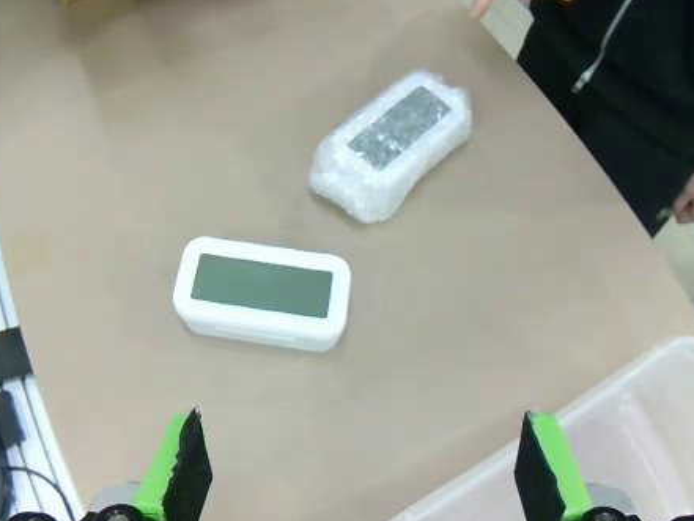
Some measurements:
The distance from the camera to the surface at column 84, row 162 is 52.4 centimetres.
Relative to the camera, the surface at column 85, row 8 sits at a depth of 61.5 centimetres.
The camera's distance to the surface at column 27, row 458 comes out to 53.2 centimetres.
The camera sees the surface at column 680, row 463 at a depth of 45.4 centimetres.
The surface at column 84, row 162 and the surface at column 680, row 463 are 65.0 centimetres apart.
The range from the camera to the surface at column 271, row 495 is 42.0 centimetres.
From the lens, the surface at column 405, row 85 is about 53.6 centimetres away.
